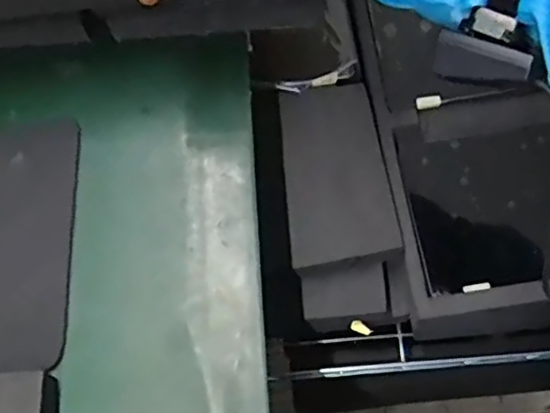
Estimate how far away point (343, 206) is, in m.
0.582
